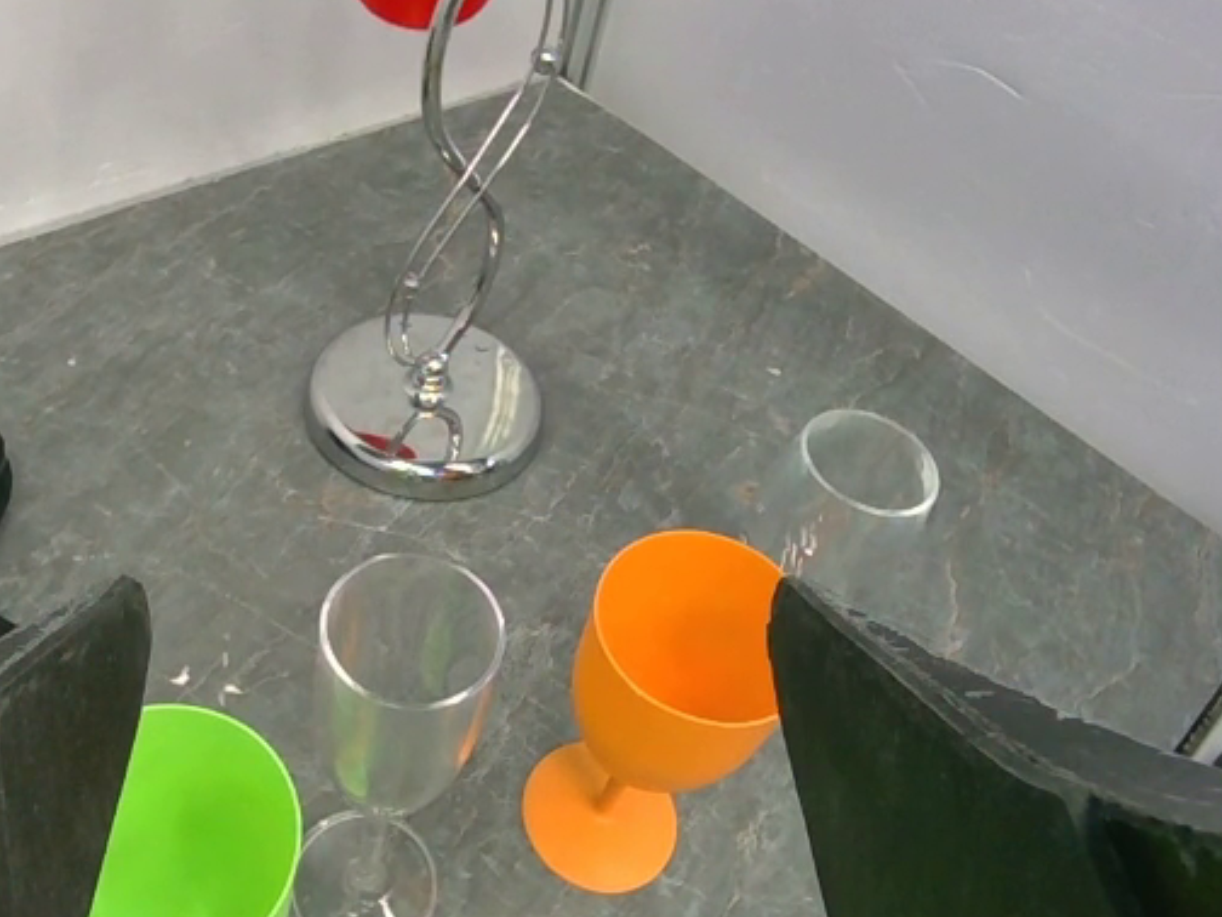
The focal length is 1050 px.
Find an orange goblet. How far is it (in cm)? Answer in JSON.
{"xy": [680, 612], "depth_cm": 41.9}
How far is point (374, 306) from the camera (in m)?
0.715
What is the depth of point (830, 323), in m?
0.784
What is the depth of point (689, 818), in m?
0.502
